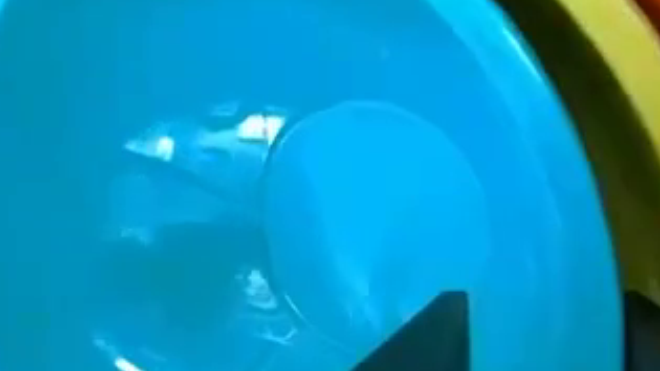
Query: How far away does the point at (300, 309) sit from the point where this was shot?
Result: 15.1 centimeters
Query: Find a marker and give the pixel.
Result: Not in the image
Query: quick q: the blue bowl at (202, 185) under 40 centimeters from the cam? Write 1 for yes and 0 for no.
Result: 1
